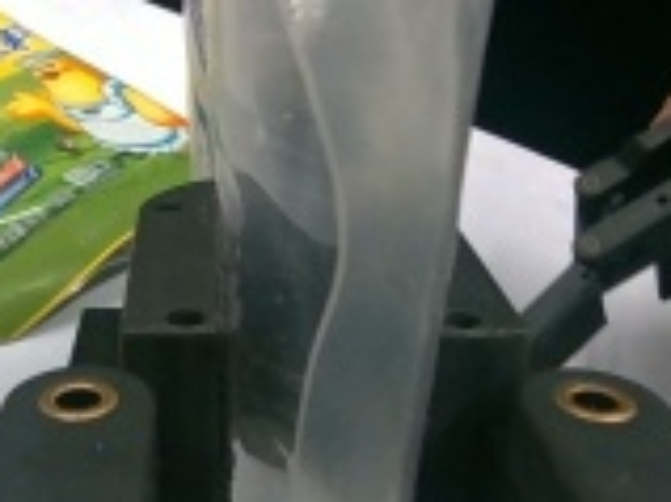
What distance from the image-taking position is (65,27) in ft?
1.430

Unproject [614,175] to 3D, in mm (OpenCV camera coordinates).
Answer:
(81, -22, 284)

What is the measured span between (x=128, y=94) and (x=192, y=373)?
0.934 feet

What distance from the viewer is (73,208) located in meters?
0.283

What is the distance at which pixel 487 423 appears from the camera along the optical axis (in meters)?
0.089

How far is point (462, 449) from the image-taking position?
90 millimetres

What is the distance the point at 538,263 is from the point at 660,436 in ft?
1.027

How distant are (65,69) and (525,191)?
213 mm

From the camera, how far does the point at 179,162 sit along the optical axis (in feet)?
1.064

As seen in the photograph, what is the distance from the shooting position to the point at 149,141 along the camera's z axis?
0.325 m

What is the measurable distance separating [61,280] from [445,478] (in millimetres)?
200

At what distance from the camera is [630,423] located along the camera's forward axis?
0.079 m

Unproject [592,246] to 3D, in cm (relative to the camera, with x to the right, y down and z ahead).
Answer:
(7.2, -0.1, 27.1)

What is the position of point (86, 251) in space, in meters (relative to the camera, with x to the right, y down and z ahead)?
(-0.077, 0.000, 0.275)

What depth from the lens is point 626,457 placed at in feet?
0.244

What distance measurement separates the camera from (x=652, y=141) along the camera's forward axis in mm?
284
